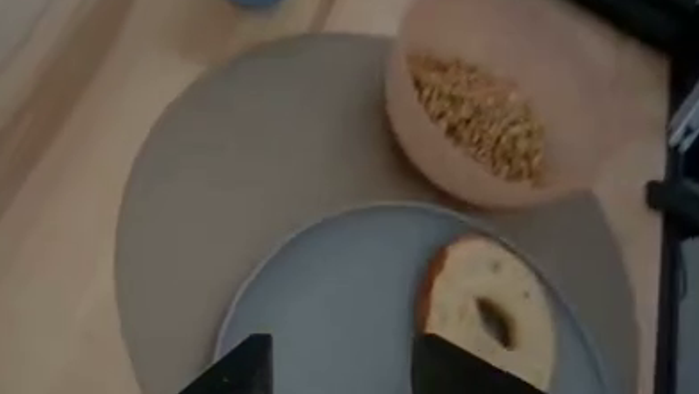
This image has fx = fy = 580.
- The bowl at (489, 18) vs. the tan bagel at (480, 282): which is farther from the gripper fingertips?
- the bowl
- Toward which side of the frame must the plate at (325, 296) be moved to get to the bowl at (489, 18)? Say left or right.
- right
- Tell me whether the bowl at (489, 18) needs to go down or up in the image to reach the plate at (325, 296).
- down
